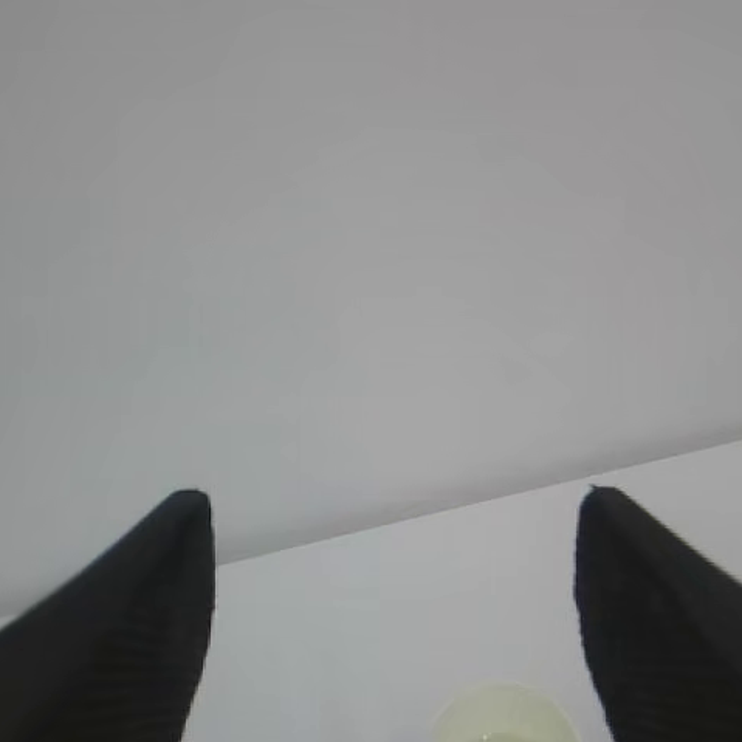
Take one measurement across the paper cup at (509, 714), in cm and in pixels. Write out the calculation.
Real size: about 5.5 cm
Endpoints: (443, 714), (563, 714)
Size in pixels = 563 - 443 = 120 px
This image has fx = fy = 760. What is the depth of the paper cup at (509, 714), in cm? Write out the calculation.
Distance = focal length * real size / size in pixels = 760 * 5.5 / 120 = 34.8 cm
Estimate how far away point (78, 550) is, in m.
0.568
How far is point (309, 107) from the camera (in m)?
0.454
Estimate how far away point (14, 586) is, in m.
0.570
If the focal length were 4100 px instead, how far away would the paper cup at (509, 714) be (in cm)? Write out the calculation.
Distance = focal length * real size / size in pixels = 4100 * 5.5 / 120 = 187.9 cm
